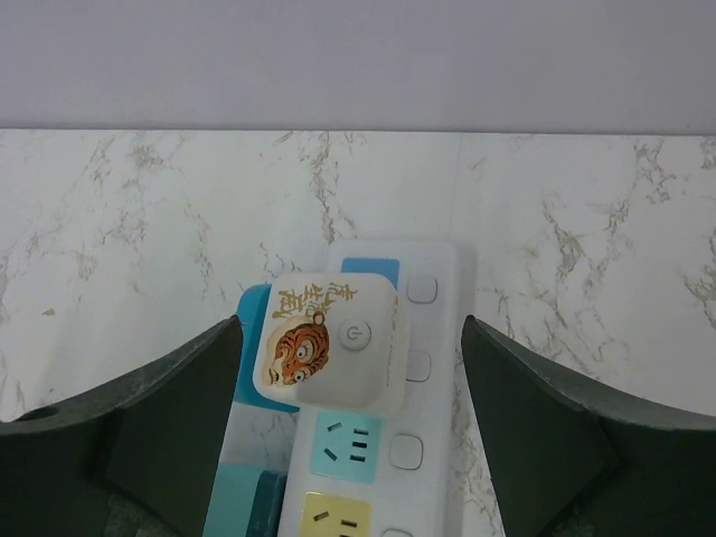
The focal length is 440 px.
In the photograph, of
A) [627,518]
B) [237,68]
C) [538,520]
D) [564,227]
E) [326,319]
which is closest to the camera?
[627,518]

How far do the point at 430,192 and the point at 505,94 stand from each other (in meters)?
0.076

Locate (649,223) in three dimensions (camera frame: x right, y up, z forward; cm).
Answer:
(17.3, 2.7, 25.6)

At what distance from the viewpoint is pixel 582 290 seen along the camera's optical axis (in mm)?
251

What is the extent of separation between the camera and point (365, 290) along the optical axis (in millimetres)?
186

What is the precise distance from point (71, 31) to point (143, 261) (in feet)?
0.524

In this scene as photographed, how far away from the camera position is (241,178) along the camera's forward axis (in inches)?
13.38

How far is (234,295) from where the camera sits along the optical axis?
30.3cm

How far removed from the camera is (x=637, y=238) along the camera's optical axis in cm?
25.4

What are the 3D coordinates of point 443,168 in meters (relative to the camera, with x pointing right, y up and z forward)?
(0.060, 0.070, 0.301)

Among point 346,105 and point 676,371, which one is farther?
point 346,105

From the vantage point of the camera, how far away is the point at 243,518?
0.221 m

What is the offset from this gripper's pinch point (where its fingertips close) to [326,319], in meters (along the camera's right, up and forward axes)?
(-0.011, 0.000, 0.037)

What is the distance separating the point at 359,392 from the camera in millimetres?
174

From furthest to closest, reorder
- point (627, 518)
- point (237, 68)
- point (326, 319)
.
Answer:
point (237, 68) → point (326, 319) → point (627, 518)

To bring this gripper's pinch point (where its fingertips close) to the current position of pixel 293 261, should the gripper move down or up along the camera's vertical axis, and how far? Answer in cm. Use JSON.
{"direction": "up", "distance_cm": 2.6}

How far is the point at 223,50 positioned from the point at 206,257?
0.140 m

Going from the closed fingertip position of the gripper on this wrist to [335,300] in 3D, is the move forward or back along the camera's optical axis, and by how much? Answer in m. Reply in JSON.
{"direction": "forward", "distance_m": 0.039}

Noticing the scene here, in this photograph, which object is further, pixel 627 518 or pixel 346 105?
pixel 346 105

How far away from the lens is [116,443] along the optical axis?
0.237 ft

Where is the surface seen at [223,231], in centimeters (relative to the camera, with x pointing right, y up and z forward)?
(-9.9, 2.9, 32.5)

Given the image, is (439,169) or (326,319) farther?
(439,169)

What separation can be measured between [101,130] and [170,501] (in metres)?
0.406

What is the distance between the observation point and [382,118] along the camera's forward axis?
0.315 meters

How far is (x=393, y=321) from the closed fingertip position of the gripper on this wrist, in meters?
0.042

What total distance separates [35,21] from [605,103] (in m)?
0.366

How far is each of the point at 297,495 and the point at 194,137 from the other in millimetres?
291
